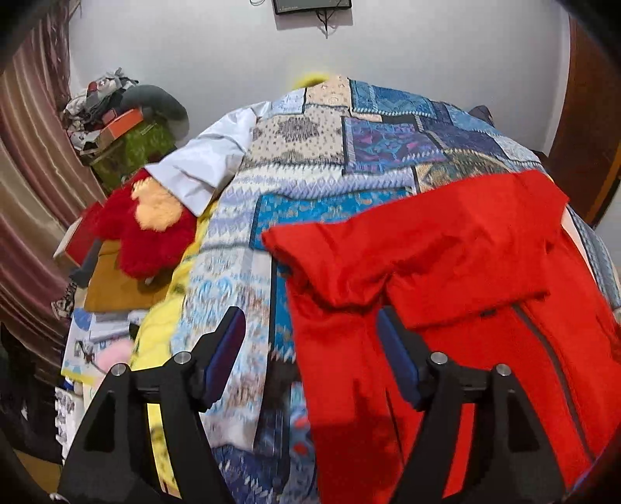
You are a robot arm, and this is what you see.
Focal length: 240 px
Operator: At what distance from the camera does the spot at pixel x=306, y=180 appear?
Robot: Approximately 43 centimetres
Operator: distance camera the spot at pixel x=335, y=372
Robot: Approximately 23 centimetres
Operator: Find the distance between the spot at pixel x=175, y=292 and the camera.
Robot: Approximately 28 centimetres
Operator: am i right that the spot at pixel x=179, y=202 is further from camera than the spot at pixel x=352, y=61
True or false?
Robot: False
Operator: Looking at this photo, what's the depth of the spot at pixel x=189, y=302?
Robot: Approximately 26 centimetres
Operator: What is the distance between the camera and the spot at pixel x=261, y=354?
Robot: Approximately 23 centimetres
